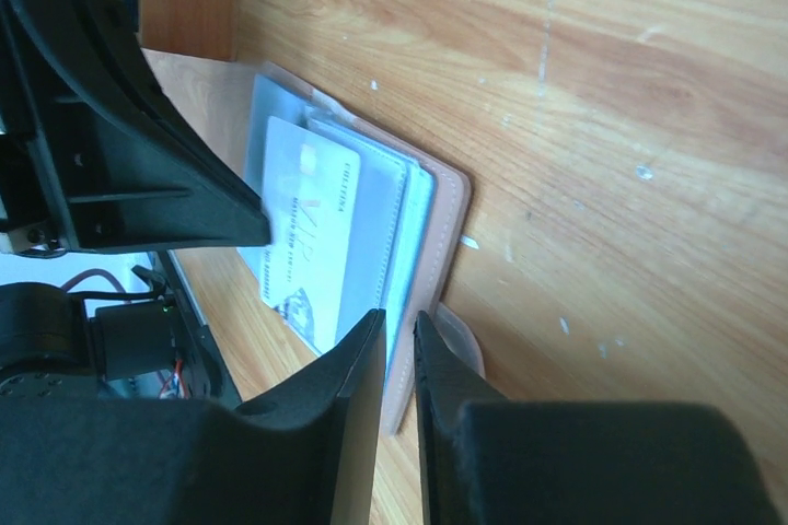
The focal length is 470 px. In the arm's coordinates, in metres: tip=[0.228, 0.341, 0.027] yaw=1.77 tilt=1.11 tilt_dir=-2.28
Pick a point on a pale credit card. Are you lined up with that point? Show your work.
Pale credit card: pixel (312, 166)
Going straight down, the gripper lands at: (426, 316)
Gap right in the picture: about -0.046 m
Gap up in the picture: about 0.052 m
Picture right, in the arm's axes = (cos(yaw), sin(yaw)) = (cos(1.77), sin(1.77)) = (-0.198, 0.980)
Picture up, in the arm's axes = (-sin(yaw), cos(yaw)) = (-0.980, -0.198)
Move = gap right * picture right + gap up * picture up = -0.046 * (-0.198, 0.980) + 0.052 * (-0.980, -0.198) = (-0.042, -0.055) m
New position = tip + move = (0.228, 0.341) + (-0.042, -0.055) = (0.186, 0.286) m
Distance to move = sqrt((-0.042)^2 + (-0.055)^2) = 0.069 m
Lined up (within 0.02 m)? 0.069 >= 0.02, so no
